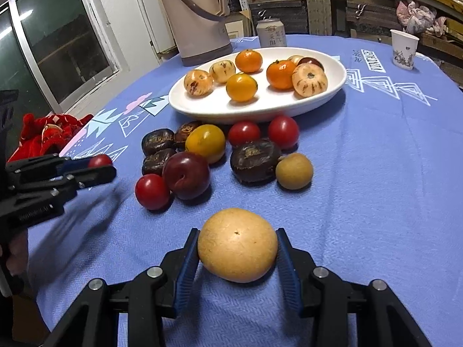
(1) I'm about to grab the small tan fruit. How wide is it?
Solution: I'd put it at 30 mm.
(2) From where the camera stands, is the small tan fruit or the plate closer?
Solution: The small tan fruit sits closer.
(3) How far is the desk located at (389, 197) from where the picture was taken?
Solution: 129 mm, roughly.
